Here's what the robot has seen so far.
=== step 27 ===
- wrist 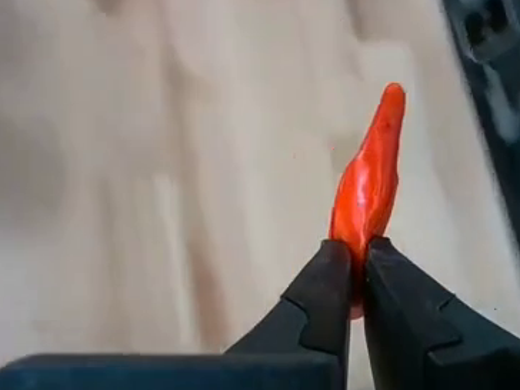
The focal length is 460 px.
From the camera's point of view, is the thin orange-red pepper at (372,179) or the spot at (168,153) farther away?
The spot at (168,153) is further away.
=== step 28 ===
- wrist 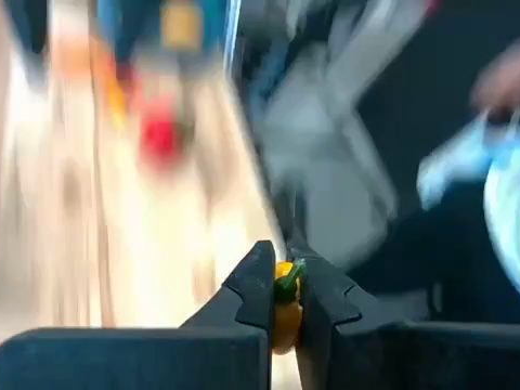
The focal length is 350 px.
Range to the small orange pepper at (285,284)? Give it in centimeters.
I'd estimate 8.6 cm.
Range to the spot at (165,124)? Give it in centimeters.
That's 40.3 cm.
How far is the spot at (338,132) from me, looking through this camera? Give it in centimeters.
I'd say 238.3 cm.
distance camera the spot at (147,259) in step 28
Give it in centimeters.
Around 36.7 cm.
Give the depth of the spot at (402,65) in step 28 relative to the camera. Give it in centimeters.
209.6 cm.
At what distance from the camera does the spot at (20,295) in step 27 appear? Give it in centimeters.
I'd estimate 20.8 cm.
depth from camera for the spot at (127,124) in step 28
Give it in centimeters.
Roughly 45.3 cm.
